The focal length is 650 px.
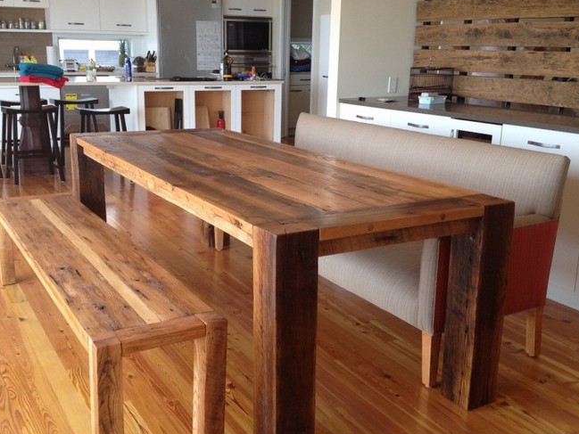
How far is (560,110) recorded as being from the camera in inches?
146

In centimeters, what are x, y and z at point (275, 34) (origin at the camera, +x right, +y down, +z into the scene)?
(-19, -245, 868)

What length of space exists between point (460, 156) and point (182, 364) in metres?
1.45

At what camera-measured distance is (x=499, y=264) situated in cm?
213

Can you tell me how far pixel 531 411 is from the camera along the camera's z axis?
2.22 meters

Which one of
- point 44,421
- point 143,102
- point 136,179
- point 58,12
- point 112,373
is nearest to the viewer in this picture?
point 112,373

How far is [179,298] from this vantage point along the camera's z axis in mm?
1957

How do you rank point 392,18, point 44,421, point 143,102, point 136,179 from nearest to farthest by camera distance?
point 44,421, point 136,179, point 392,18, point 143,102

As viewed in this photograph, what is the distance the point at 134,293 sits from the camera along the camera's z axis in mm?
1990

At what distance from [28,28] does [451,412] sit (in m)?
7.19

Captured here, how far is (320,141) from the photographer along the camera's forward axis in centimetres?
361

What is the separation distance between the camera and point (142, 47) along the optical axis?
28.0 ft

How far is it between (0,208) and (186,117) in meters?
3.33

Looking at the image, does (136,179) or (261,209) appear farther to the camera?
(136,179)

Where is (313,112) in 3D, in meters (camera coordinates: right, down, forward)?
(0.31, -1.37, 8.52)

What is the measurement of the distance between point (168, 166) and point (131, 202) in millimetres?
2387

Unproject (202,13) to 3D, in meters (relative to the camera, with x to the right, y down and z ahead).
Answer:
(-1.11, -2.58, 8.18)

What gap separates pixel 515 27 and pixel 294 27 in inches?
208

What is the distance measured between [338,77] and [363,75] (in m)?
0.21

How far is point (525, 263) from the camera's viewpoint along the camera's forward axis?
242 cm

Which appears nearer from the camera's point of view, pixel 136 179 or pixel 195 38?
pixel 136 179

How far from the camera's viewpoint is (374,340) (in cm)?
272
